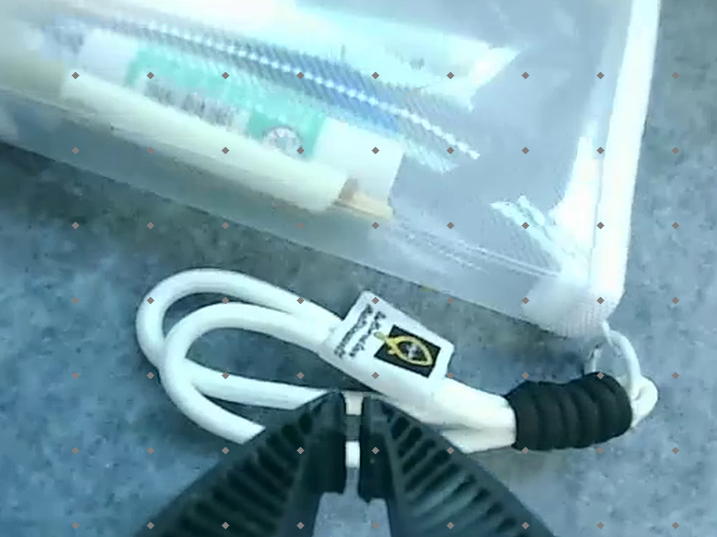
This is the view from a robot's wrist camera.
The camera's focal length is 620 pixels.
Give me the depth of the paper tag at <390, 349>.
14.4 cm
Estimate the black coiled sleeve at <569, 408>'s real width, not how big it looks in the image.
1.6 cm
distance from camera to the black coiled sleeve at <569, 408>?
15.0 cm
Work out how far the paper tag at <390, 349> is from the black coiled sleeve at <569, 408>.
4.6 cm
